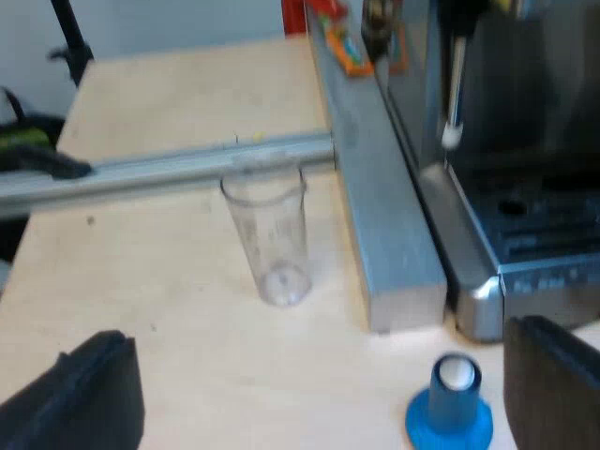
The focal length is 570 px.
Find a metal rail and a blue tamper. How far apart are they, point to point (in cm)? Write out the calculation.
Metal rail: at (389, 225), depth: about 39.7 cm
Blue tamper: at (450, 411), depth: about 30.2 cm
Offset in the image plane: about 10.2 cm
Depth offset = 39.7 - 30.2 = 9.5 cm
Total distance = sqrt(offset in the image plane^2 + depth offset^2) = sqrt(10.2^2 + 9.5^2) = 13.9 cm
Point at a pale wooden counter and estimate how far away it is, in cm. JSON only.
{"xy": [187, 104], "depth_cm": 62.2}
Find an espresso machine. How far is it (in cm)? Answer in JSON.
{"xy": [524, 187], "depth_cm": 40.2}
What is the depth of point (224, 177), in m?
0.354
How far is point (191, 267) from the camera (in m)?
0.454
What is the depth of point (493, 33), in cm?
36.4
